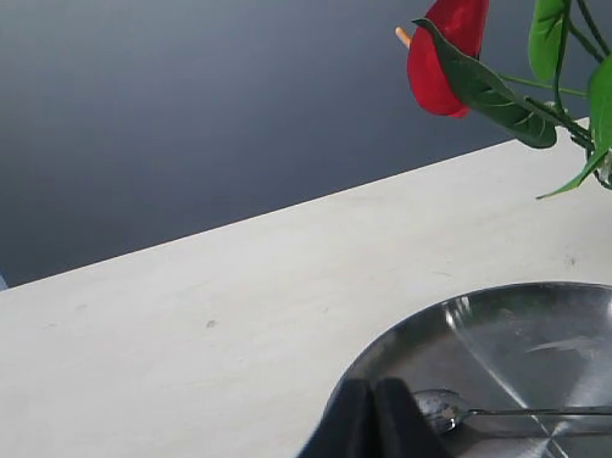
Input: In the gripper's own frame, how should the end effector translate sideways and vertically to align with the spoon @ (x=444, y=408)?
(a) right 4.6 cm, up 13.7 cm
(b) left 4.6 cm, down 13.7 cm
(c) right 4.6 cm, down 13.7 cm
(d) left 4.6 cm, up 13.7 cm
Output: c
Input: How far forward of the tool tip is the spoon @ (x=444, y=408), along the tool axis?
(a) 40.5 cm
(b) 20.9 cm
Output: b
